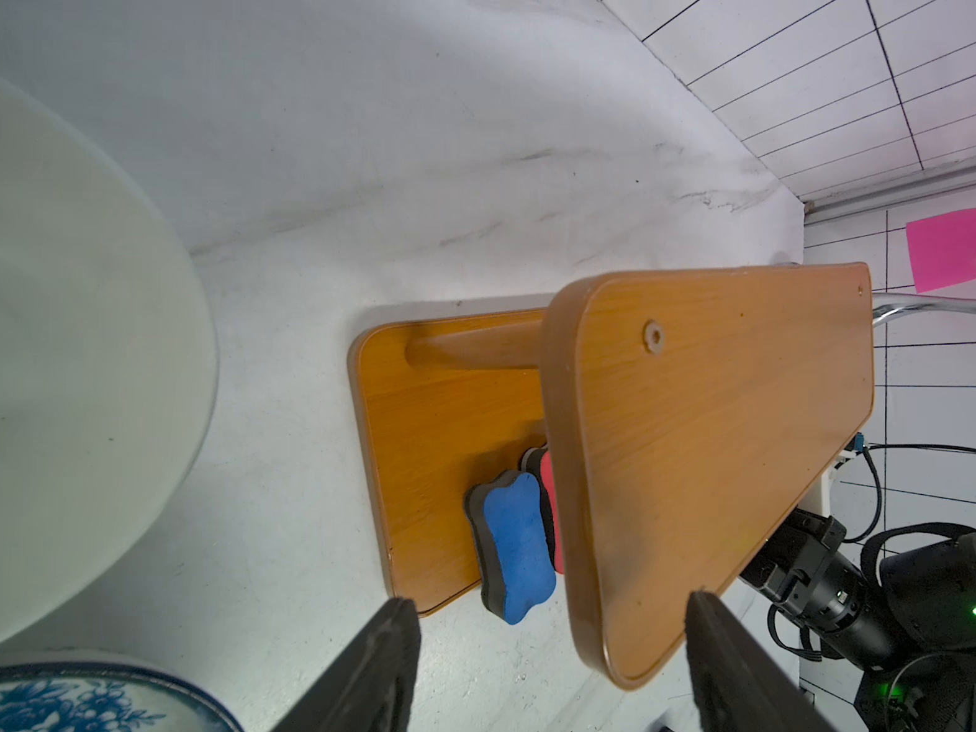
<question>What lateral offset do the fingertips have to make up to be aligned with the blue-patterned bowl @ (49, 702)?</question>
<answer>Left: 14.3cm.</answer>
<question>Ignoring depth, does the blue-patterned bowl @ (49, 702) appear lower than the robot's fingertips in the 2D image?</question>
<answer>Yes.</answer>
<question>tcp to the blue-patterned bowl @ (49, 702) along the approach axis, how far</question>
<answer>0.6cm.</answer>
